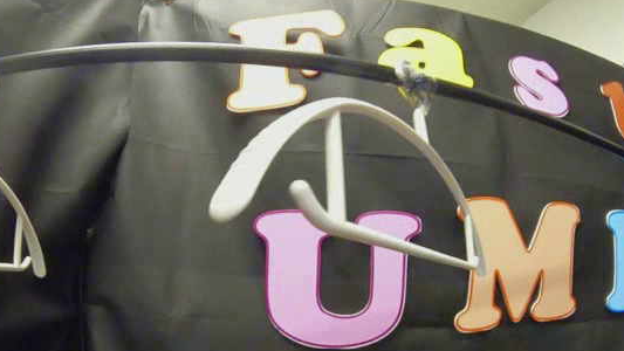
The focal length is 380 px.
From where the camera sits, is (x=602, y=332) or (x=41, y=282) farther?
(x=602, y=332)

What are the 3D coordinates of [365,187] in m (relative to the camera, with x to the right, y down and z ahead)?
(0.102, 0.024, 0.706)

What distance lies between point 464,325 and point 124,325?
64.7cm

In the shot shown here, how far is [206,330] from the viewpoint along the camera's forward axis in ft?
1.947

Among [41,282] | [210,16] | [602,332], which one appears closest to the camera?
[41,282]

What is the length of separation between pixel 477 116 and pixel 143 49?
0.732 metres

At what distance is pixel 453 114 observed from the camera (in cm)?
78.6

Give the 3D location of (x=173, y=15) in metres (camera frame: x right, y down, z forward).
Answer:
(-0.335, -0.489, 0.839)

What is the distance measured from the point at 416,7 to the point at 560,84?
44.3 centimetres

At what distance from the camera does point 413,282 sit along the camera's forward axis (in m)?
0.645

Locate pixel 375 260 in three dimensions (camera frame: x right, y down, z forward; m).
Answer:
(0.116, 0.172, 0.656)

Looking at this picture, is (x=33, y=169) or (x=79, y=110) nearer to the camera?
(x=33, y=169)

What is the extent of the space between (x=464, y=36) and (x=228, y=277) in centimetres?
89.8

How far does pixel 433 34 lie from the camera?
0.911 metres

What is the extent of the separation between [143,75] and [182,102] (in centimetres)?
13.1

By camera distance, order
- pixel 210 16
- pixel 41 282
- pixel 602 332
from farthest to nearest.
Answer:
1. pixel 210 16
2. pixel 602 332
3. pixel 41 282

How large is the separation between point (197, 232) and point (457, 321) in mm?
534

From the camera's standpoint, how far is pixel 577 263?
65.5 centimetres

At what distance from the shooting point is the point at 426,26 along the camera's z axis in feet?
2.978

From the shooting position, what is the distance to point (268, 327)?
613mm

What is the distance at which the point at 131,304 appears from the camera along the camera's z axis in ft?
1.910

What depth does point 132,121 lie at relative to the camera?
73.6cm

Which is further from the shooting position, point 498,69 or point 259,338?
point 498,69
